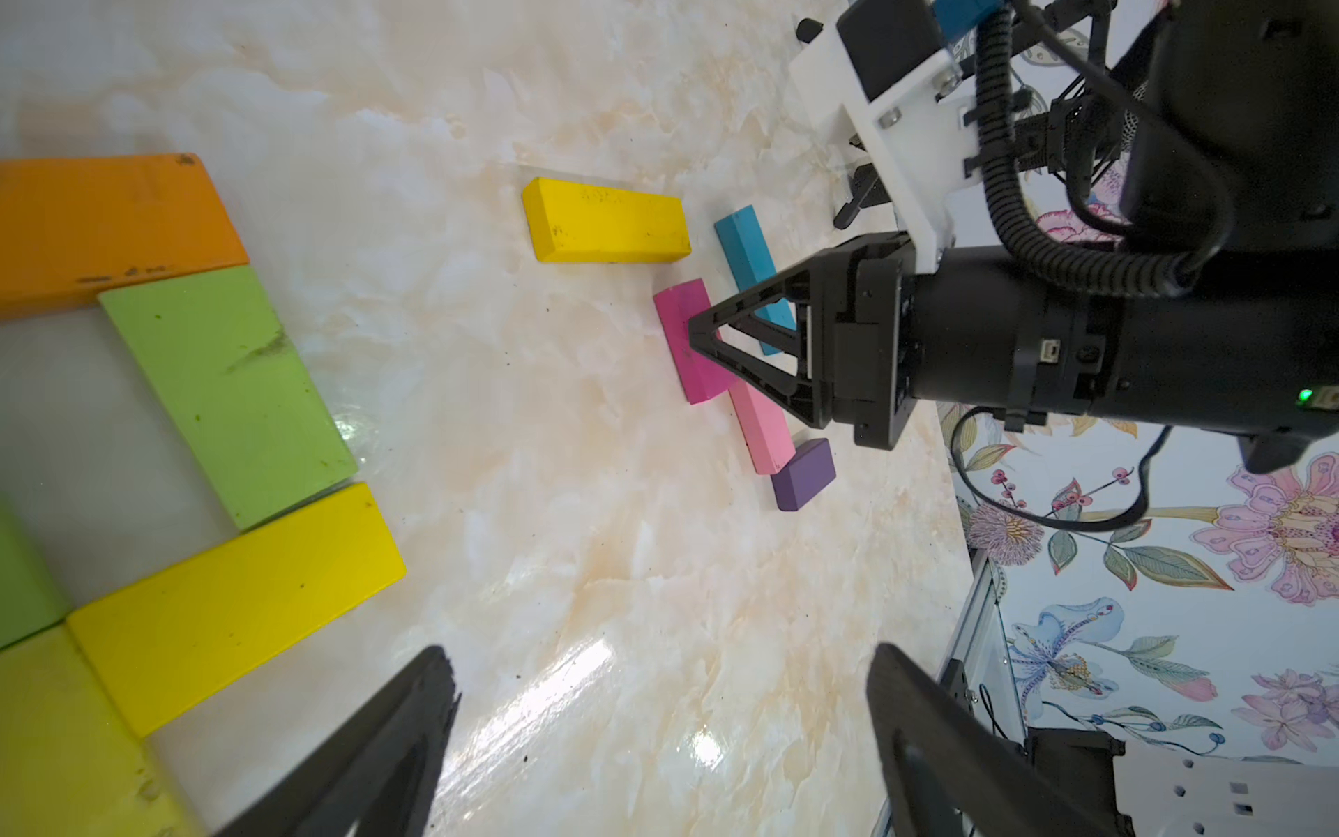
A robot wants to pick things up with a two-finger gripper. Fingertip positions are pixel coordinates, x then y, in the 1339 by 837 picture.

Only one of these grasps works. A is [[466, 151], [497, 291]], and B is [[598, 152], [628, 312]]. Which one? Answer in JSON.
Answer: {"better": "B", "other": "misses"}

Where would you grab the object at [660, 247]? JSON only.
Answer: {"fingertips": [[598, 176], [622, 287]]}

